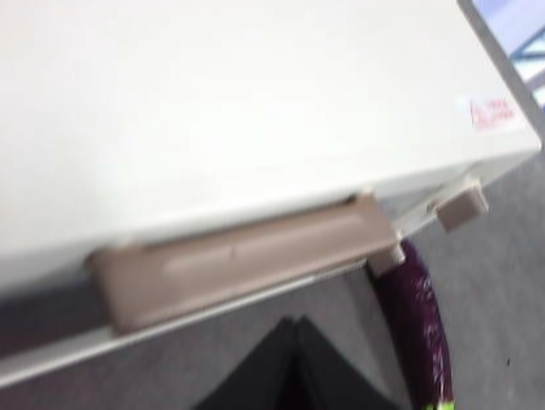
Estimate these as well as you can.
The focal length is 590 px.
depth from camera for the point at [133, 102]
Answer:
20.9 centimeters.
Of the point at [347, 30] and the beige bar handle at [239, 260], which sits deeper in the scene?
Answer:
The point at [347, 30].
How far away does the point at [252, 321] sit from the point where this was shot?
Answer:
42.8 centimeters.
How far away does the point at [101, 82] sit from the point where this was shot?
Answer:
20.7 centimeters.
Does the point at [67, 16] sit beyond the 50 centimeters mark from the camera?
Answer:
No.
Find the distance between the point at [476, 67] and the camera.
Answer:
35.0 centimeters.
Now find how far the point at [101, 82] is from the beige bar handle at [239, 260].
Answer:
7.8 centimeters.
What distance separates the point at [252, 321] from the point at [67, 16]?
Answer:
26.9 centimeters.
